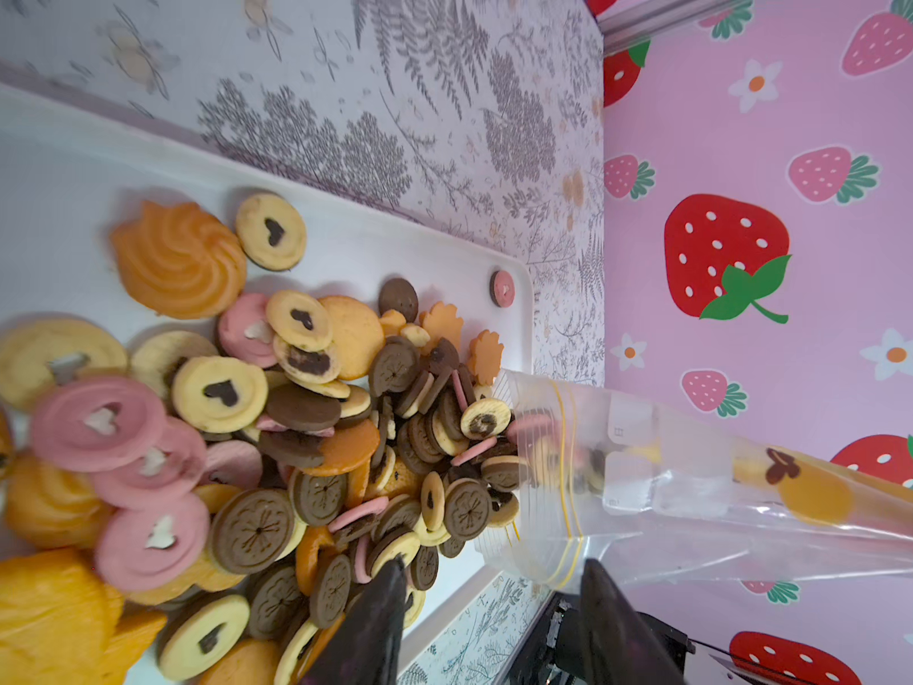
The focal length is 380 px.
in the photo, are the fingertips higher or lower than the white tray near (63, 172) lower
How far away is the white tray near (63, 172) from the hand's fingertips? 180 mm
